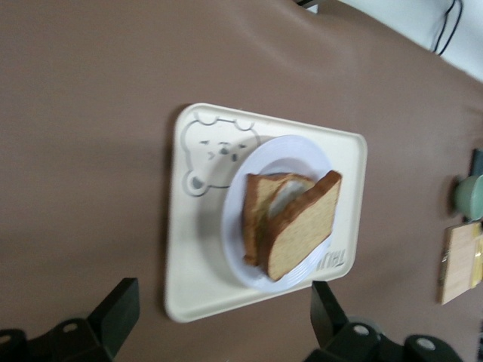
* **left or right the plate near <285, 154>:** right
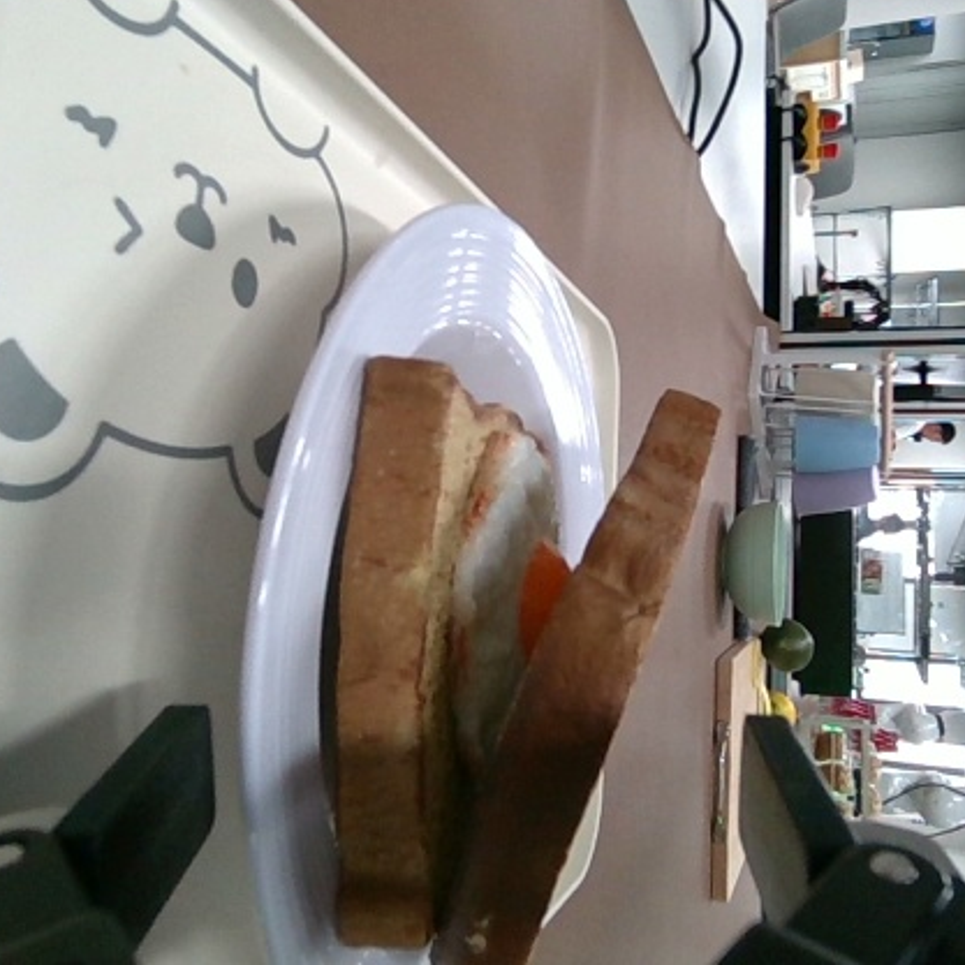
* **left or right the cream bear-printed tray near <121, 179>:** left
